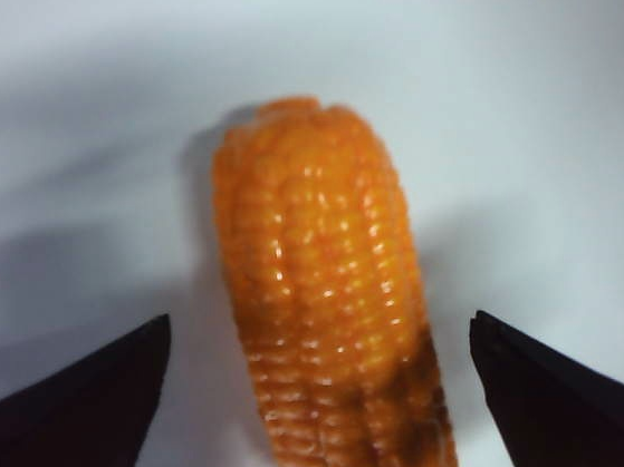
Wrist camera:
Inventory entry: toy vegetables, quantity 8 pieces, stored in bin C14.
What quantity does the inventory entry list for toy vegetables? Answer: 8 pieces
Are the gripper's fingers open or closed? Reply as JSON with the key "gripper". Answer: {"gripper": "open"}
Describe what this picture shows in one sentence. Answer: An orange ear of corn lies on a pale, plain surface, with two dark gripper fingers reaching in from the lower left and right.
What's the range from the camera to pixel (x=191, y=173)? Answer: 6.5 in, roughly.
